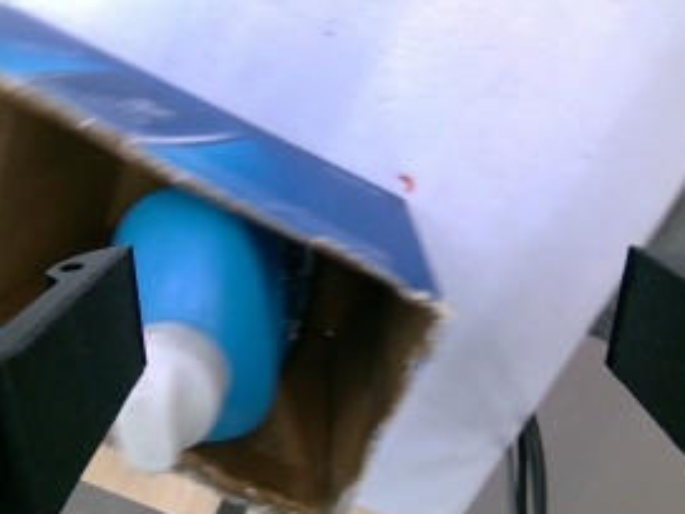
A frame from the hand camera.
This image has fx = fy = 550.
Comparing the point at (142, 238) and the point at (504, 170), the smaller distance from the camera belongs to the point at (142, 238).
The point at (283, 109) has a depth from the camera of 308 mm.
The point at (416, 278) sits 178 mm from the camera.
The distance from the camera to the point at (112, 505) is 1172 mm.
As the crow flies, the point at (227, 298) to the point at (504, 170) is 211 mm.
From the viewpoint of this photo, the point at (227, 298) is 161 mm away.
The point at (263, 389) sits 176 mm from the camera.
